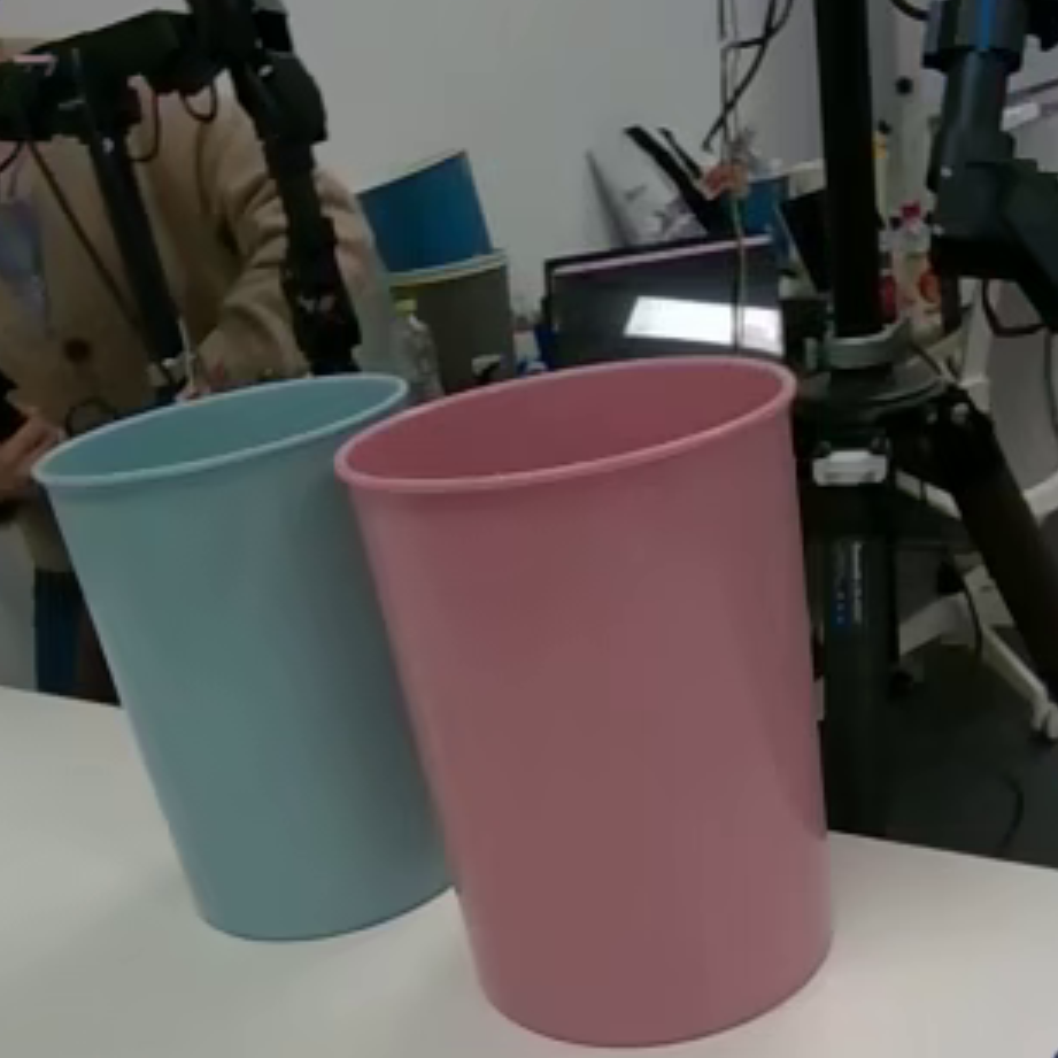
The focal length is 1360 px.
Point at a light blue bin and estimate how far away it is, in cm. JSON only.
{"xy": [229, 591], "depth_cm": 52.8}
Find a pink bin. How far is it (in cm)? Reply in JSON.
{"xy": [604, 653], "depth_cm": 42.7}
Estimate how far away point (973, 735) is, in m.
2.28
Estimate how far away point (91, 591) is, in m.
0.55
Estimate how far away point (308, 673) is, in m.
0.55
